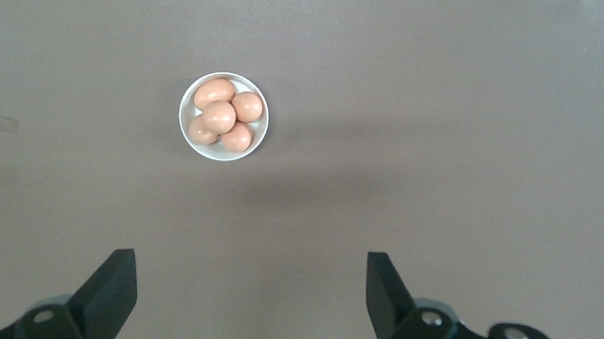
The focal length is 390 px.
**Considering only the image's vertical axis, to reach the bowl at [216, 152], which way does the brown egg at [216, 90] need to move?**
down

**State whether the fingertips appear to the right or left of the bowl at [216, 152] in the image.**
right

**Tell me if the brown egg at [216, 90] is on the right or left side of the gripper as shown in the photo.**
left

